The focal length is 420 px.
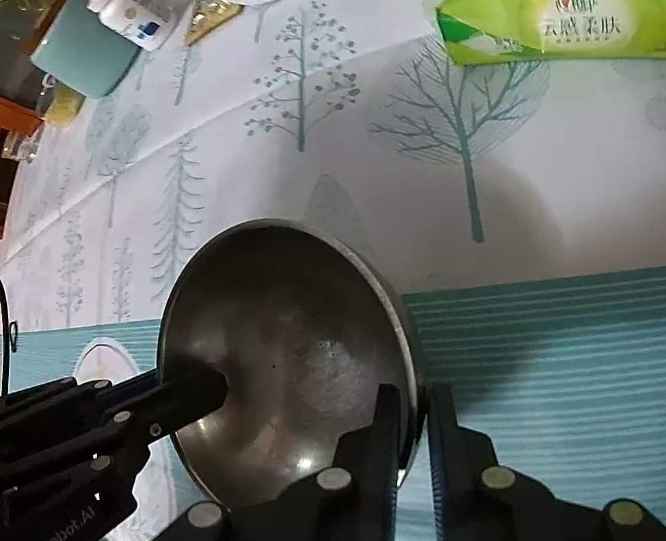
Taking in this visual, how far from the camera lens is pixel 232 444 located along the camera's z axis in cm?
15.7

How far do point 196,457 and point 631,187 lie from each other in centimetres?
21.2

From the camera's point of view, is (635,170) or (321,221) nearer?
(635,170)

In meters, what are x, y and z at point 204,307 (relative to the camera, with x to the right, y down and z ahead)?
(-0.052, 0.014, 0.162)

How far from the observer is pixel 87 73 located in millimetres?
392

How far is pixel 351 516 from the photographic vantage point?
7.0cm

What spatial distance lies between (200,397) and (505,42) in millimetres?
197

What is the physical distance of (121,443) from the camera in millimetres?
119

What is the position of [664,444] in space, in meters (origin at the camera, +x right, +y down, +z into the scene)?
(0.127, 0.069, 0.115)

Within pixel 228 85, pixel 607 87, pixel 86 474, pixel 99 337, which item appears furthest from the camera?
pixel 99 337

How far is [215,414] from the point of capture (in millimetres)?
163

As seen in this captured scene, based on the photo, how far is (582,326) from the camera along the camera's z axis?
14.3cm

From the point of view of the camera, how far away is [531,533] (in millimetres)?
54

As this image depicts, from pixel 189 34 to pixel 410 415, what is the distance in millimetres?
393

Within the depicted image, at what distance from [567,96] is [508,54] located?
0.034 m

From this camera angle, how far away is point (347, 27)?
238mm

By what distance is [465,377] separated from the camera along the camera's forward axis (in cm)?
16.5

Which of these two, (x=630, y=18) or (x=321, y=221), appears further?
(x=321, y=221)

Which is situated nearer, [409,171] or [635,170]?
[635,170]

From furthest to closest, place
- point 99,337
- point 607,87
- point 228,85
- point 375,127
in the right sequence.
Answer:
point 99,337 → point 228,85 → point 375,127 → point 607,87

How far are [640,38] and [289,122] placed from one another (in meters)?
0.197

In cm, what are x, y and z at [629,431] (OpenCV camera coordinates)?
(11.3, 6.4, 12.4)

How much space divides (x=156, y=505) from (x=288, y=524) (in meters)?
0.278
